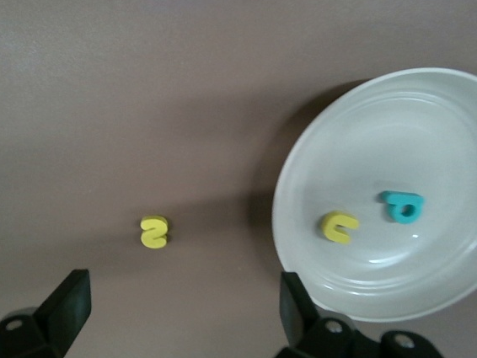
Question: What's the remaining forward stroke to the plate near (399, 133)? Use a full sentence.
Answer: Along the tool axis, the plate near (399, 133) sits beyond the tool tip by 8.6 cm.

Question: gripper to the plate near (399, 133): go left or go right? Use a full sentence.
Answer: For alignment with the plate near (399, 133), the direction of travel is right.

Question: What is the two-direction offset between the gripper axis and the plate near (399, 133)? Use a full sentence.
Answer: In the gripper's frame, pointing the fingers straight at the plate near (399, 133) calls for a shift of 15.3 cm to the right and 7.0 cm up.

